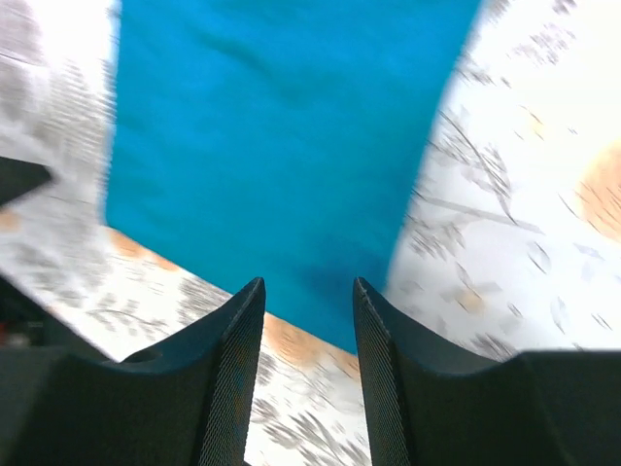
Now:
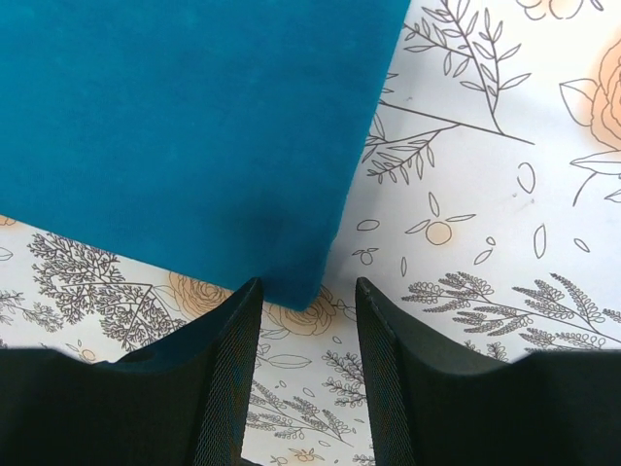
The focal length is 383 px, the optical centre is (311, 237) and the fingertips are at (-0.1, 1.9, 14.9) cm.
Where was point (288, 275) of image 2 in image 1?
[347, 323]
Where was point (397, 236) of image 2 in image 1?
[436, 300]
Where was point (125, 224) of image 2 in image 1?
[243, 274]
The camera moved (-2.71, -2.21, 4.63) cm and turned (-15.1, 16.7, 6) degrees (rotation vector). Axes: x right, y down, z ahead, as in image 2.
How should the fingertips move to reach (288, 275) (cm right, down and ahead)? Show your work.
In image 1: (347, 323)
Lens distortion: small
Without the rotation = (347, 323) rotated by (15.1, -16.7, -6) degrees = (238, 222)
Disparity in y = 222 - 275 = -53 px
Pixels from centre = 222 - 237 = -15 px
Depth = (focal length * move down - pixels from centre * move ahead) / disparity = (383 * (-2.21) - (-15) * 4.63) / (-53) = (-846.43 - (-69.45)) / (-53) = -776.98 / (-53) = 14.7 cm
Right of the camera = (x - centre x) * depth / focal length = (288 - 311) * 14.7 / 383 = -0.9 cm
Down from the camera = (y - centre y) * depth / focal length = (275 - 237) * 14.7 / 383 = 1.5 cm
From the fingertips = (right, down, depth) - fingertips = (-0.9, 1.5, 14.7) - (-0.1, 1.9, 14.9) = (-0.8, -0.4, -0.2) cm
Between the fingers? yes
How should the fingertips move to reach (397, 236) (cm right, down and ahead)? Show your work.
In image 1: (436, 300)
Lens distortion: small
Without the rotation = (436, 300) rotated by (15.1, -16.7, -6) degrees = (320, 190)
Disparity in x = 320 - 397 = -77 px
Pixels from centre = 320 - 311 = 9 px
Depth = (focal length * move right - pixels from centre * move ahead) / disparity = (383 * (-2.71) - 9 * 4.63) / (-77) = (-1037.93 - 41.67) / (-77) = -1079.6 / (-77) = 14.0 cm
Right of the camera = (x - centre x) * depth / focal length = (397 - 311) * 14.0 / 383 = 3.1 cm
Down from the camera = (y - centre y) * depth / focal length = (236 - 237) * 14.0 / 383 = 0.0 cm
From the fingertips = (right, down, depth) - fingertips = (3.1, 0.0, 14.0) - (-0.1, 1.9, 14.9) = (3.2, -1.9, -0.9) cm
Between the fingers? no
